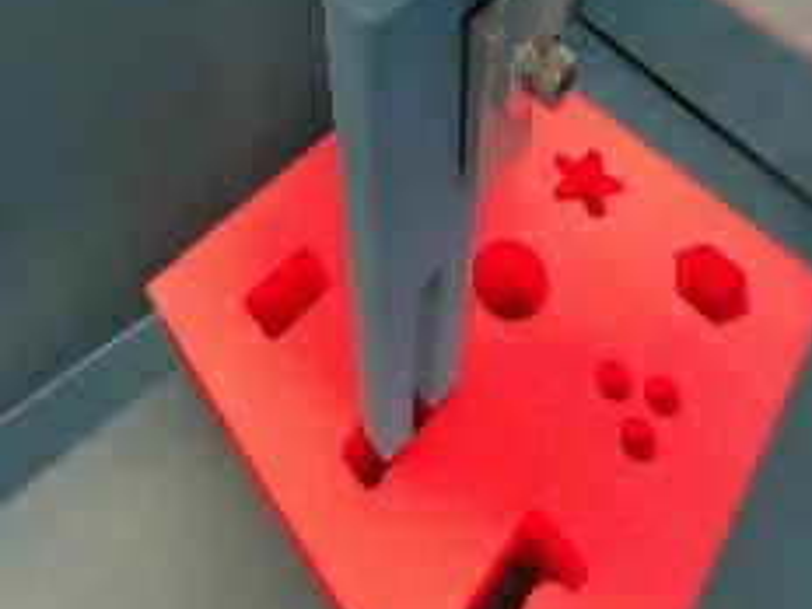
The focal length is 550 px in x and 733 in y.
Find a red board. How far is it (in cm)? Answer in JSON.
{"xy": [631, 365], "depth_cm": 23.3}
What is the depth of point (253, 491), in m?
0.252
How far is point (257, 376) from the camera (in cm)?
22.6
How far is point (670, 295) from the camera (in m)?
0.252
